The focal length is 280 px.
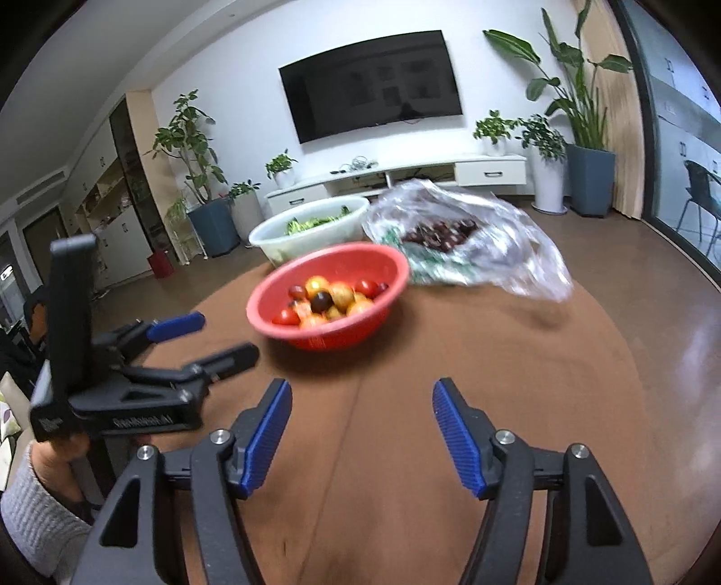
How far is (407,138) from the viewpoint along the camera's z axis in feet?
6.230

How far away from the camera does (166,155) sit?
214.8 centimetres

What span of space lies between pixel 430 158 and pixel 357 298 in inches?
79.31

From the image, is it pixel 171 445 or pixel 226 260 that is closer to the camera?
pixel 171 445

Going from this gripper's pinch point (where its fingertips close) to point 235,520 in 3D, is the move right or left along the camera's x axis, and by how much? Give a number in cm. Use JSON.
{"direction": "left", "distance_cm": 3.1}

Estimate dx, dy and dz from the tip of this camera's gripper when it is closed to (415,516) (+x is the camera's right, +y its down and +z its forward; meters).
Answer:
(0.035, 0.101, 0.017)

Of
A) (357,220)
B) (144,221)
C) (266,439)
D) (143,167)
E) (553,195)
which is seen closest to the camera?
(266,439)

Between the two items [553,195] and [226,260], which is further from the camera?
[226,260]

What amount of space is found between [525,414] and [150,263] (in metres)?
3.570

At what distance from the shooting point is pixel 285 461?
0.659ft

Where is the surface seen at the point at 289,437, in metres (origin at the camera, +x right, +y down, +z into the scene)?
(-0.064, 0.111, 0.221)

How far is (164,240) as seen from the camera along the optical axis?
2.595m

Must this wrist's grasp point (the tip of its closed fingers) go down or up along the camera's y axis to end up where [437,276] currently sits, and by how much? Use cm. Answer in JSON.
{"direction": "up", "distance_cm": 8.0}

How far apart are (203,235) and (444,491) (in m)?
2.864

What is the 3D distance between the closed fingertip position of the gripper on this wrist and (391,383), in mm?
125

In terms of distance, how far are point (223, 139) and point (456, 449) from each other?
291.5 cm

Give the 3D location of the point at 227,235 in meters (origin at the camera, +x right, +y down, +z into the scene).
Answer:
(-1.299, -0.743, 2.379)

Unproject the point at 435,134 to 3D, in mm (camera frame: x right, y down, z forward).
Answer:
(592, -1420, 1822)

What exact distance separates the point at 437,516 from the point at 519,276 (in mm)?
243

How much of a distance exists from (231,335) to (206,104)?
2824 millimetres

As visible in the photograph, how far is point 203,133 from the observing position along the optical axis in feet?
6.544

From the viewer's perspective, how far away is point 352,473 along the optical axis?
0.602 feet

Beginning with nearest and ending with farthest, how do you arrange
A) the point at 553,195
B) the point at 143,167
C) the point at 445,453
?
the point at 445,453
the point at 553,195
the point at 143,167

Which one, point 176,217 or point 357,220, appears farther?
point 176,217

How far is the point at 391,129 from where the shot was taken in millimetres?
1870

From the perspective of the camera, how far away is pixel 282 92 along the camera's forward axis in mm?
1729

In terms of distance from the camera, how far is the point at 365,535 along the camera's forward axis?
0.461 feet
